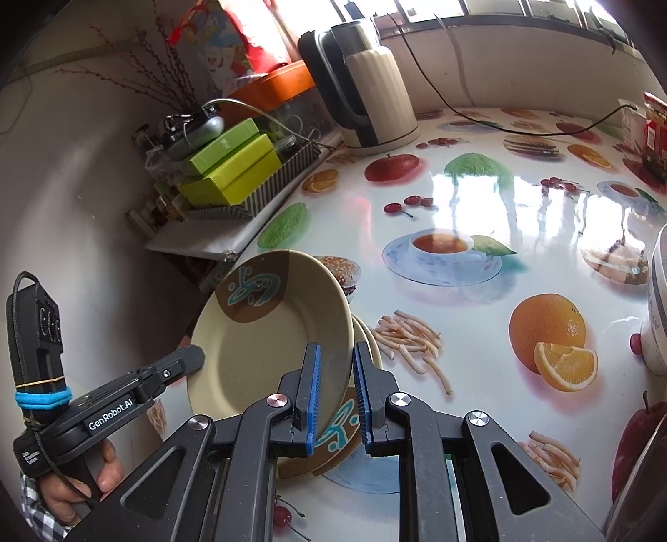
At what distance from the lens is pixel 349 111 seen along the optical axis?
296mm

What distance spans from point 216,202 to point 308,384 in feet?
1.565

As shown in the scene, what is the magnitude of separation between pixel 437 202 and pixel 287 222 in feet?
0.668

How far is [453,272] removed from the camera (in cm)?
19.4

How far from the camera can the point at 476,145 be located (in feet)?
0.979

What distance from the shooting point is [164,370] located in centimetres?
13.6

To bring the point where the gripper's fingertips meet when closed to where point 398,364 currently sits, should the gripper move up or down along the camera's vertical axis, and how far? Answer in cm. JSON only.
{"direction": "down", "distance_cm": 2.0}

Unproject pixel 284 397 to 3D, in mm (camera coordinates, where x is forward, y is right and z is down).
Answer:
(78, -16, 38)

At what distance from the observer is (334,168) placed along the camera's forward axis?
1.337ft

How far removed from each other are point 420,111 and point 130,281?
1105 mm

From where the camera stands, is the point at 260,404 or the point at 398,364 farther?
the point at 398,364

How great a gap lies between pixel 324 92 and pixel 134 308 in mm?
997

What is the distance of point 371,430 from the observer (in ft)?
0.223

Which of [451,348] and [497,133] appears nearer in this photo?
[451,348]

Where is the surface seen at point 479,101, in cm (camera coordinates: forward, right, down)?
(38.8, 32.0, -39.8)

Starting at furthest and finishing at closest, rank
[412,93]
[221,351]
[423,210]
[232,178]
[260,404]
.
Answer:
[412,93] → [232,178] → [423,210] → [221,351] → [260,404]

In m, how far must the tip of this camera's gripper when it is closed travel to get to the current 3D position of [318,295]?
0.036

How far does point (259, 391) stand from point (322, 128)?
2.088ft

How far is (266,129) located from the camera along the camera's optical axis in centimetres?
48.2

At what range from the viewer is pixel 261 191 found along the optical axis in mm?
417

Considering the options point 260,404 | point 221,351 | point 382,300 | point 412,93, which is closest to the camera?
point 260,404

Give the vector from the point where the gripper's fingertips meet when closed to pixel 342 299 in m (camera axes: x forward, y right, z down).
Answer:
(0.003, 0.004, -0.028)

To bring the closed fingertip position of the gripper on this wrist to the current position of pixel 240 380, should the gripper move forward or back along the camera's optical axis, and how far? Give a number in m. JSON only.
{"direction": "forward", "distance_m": 0.028}

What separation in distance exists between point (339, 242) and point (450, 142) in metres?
0.253

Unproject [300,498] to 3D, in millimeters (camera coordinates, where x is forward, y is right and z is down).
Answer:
(129, -22, 147)

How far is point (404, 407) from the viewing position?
0.236ft

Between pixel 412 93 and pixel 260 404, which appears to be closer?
pixel 260 404
